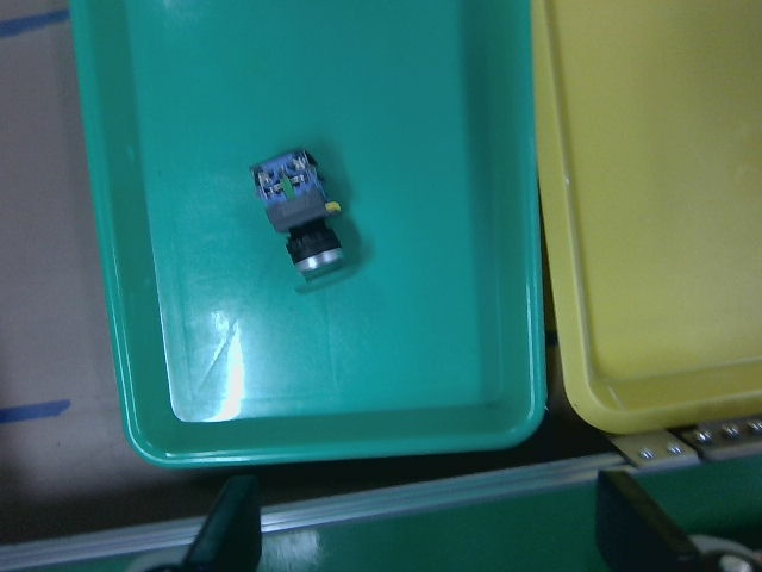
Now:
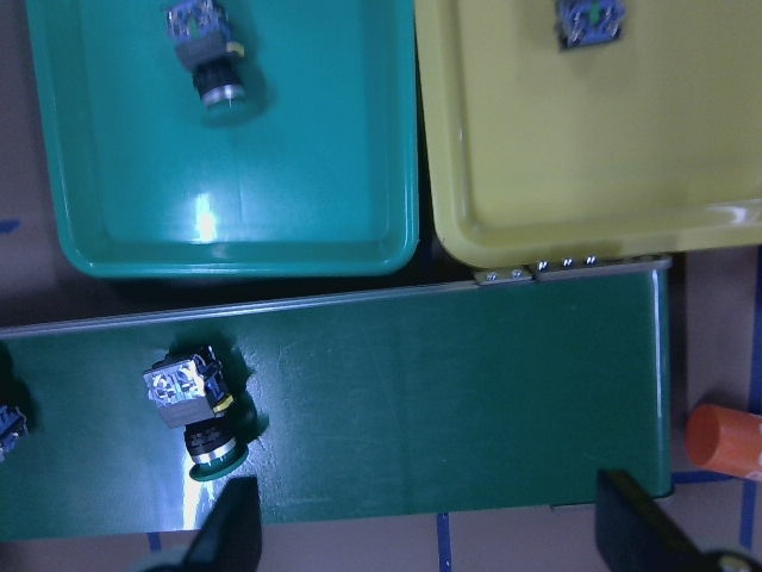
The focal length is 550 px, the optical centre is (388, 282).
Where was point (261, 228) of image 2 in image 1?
[356, 396]
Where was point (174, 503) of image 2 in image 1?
out of view
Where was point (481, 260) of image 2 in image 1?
[617, 425]
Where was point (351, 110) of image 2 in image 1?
[457, 263]
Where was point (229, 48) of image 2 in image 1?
[328, 208]
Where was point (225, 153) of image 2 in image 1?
[314, 316]
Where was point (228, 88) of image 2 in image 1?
[327, 254]
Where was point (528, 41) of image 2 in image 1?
[646, 182]
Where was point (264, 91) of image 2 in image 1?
[359, 248]
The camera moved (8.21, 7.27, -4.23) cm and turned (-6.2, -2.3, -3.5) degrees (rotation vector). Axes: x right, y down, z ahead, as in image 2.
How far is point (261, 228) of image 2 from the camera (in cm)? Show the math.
In image 1: (356, 396)
Lens distortion: small
Without the rotation = (356, 396) rotated by (6.2, 2.3, 3.5) degrees = (373, 333)
Disparity in x = 373 − 261 = 112 px
Pixels from centre = 373 − 388 = -15 px
Depth = (focal length × move right − pixels from centre × move ahead) / disparity = (550 × 8.21 − (-15) × (-4.23)) / 112 = (4515.5 − 63.45) / 112 = 4452.05 / 112 = 39.8 cm
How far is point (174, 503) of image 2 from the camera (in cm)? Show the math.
In image 1: out of view, so can't triangulate
Depth ≈ 37.4 cm
